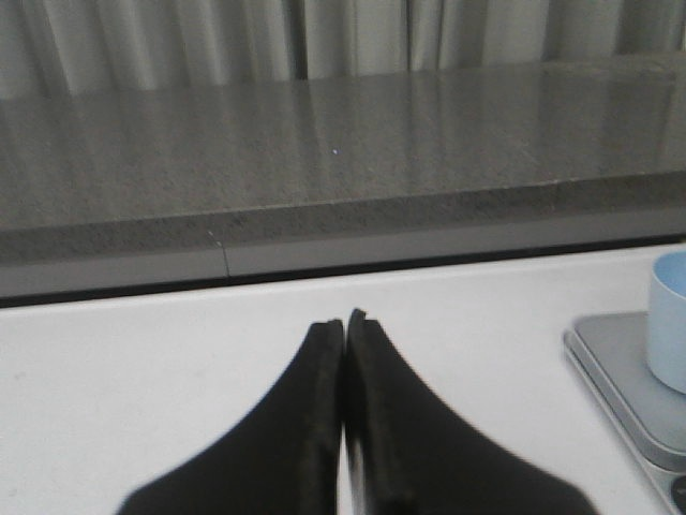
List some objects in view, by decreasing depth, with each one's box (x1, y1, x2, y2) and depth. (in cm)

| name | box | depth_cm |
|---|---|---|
| gray curtain | [0, 0, 686, 99] | 106.2 |
| gray kitchen scale | [564, 312, 686, 515] | 42.3 |

